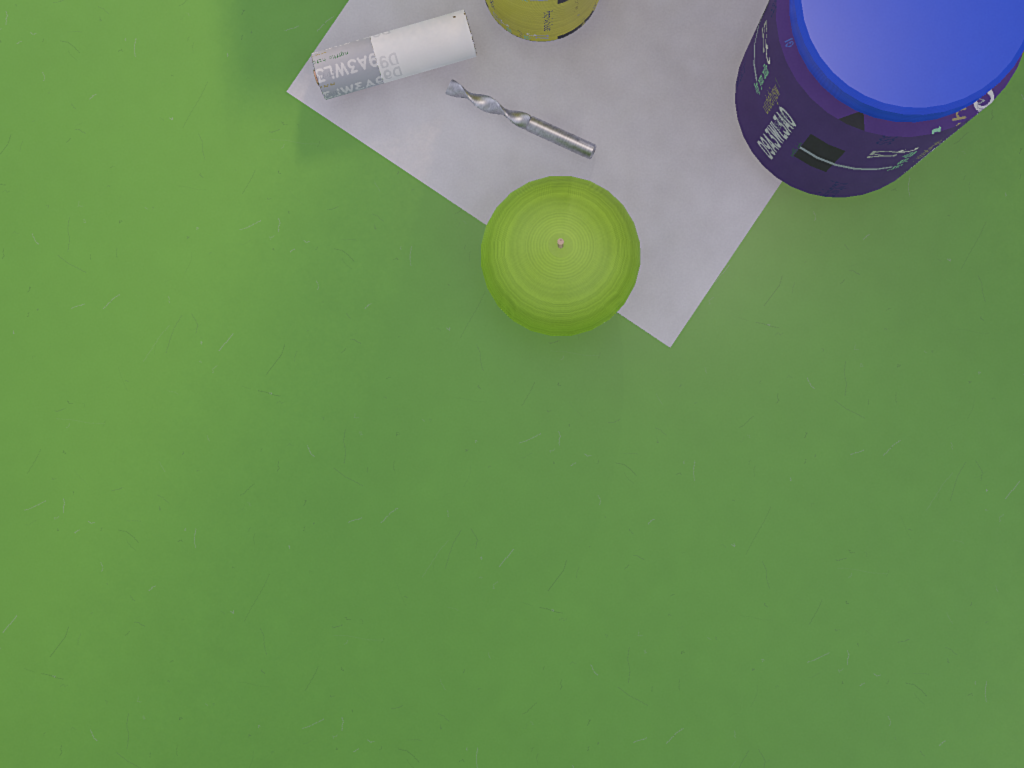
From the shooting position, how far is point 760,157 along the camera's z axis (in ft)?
2.023

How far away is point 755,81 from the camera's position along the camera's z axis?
22.26 inches

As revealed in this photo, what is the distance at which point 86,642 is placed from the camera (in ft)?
2.061

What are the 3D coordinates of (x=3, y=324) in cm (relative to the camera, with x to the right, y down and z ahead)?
(-22.8, -2.7, 63.7)

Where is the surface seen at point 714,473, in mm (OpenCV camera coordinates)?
(89, 39, 623)

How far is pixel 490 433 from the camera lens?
62.7cm

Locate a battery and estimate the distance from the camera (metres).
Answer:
(393, 55), 0.616 metres

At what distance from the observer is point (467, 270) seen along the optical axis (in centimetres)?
63.1

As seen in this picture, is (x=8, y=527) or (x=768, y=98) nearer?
(x=768, y=98)

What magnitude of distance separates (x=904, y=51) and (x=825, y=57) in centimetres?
2.7

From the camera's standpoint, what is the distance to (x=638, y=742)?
618 millimetres

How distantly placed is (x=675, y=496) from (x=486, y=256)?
5.37 inches

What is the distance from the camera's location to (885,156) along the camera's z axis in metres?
0.535

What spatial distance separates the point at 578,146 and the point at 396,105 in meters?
0.084

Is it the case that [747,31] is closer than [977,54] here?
No

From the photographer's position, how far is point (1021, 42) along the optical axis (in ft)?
1.584

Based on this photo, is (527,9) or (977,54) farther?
(527,9)

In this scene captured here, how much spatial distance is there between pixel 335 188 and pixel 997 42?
28.9 centimetres
